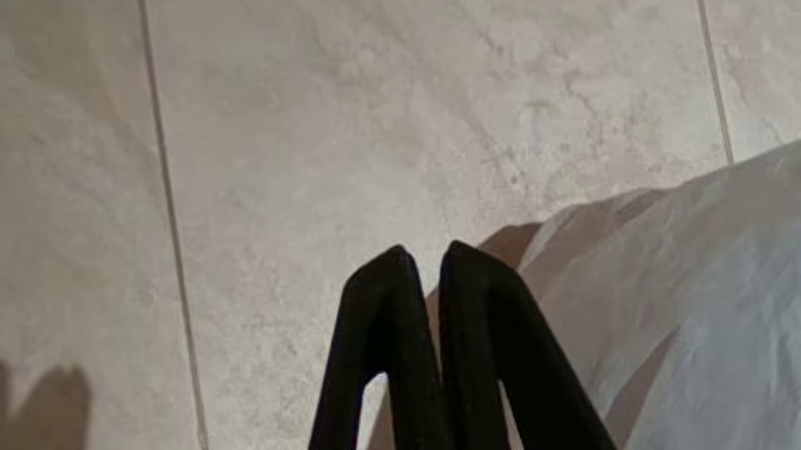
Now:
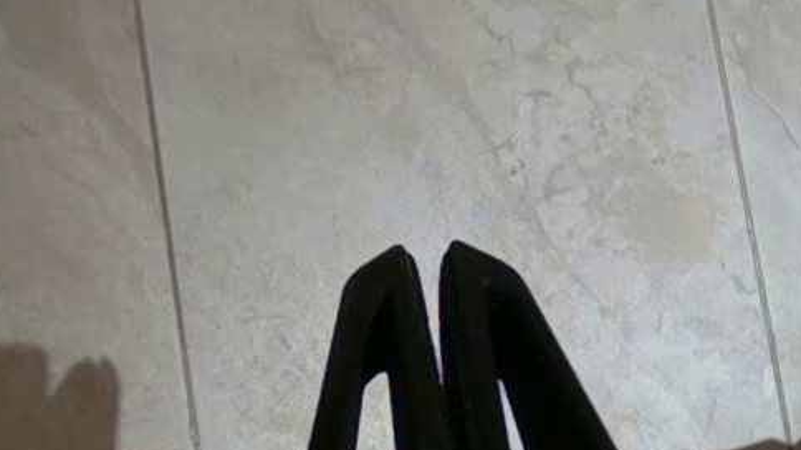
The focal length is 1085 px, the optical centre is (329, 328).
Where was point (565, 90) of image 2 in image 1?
[563, 100]
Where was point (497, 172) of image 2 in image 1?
[498, 181]
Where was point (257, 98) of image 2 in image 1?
[262, 107]
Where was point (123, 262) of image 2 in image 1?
[131, 269]
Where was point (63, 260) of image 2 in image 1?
[72, 268]
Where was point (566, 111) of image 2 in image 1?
[565, 120]
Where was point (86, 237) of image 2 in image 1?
[95, 245]
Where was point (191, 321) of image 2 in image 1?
[199, 328]
